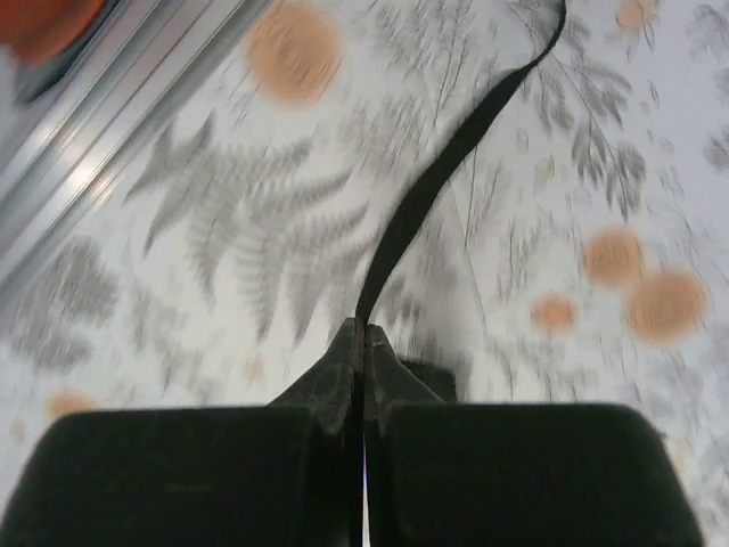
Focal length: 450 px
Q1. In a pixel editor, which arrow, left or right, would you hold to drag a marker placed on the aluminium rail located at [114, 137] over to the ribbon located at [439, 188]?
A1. right

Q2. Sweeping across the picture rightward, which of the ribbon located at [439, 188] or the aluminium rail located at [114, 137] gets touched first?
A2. the aluminium rail

